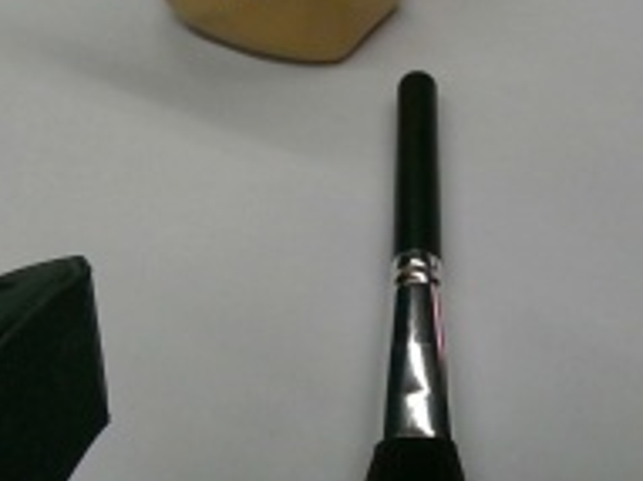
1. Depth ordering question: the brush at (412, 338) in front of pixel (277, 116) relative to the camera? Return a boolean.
True
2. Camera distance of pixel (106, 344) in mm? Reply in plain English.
Pixel (106, 344) sits about 168 millimeters away.
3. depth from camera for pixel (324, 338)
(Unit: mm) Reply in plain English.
That's 164 millimeters.
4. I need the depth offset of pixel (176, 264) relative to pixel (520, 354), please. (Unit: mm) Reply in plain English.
By about 26 millimeters.
